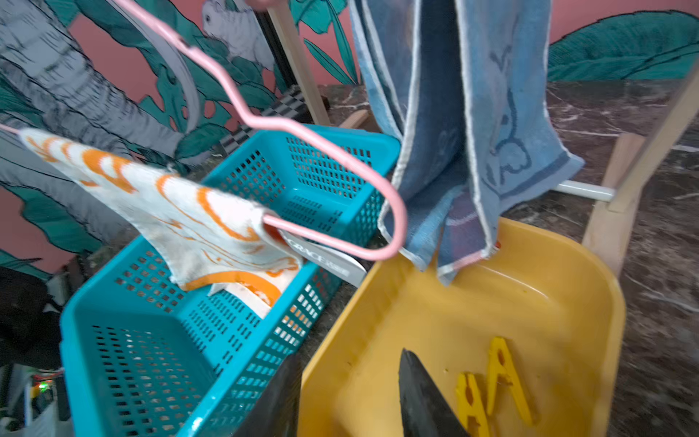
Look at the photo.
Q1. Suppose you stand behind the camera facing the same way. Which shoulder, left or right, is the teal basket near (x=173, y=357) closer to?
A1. Left

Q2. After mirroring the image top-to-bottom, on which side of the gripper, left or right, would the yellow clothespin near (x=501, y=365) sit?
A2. Right

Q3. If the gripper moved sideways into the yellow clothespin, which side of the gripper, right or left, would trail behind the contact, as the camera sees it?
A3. Left

